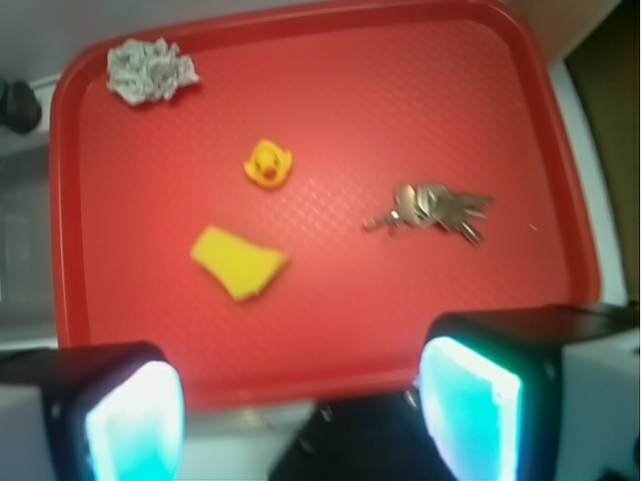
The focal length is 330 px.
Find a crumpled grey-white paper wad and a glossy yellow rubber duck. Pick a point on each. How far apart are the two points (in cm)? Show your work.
Crumpled grey-white paper wad: at (149, 71), depth ≈ 23.4 cm
Glossy yellow rubber duck: at (267, 161), depth ≈ 22.7 cm
Offset in the image plane ≈ 11.3 cm
Depth offset = 23.4 − 22.7 = 0.7 cm
Total distance = √(offset in the image plane² + depth offset²) = √(11.3² + 0.7²) = 11.3 cm
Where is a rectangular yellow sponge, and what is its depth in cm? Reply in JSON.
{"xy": [237, 263], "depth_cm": 22.4}
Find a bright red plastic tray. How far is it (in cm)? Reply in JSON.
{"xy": [401, 101], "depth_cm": 25.9}
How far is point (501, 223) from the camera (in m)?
0.247
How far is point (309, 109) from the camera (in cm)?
25.9
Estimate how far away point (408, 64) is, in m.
0.263
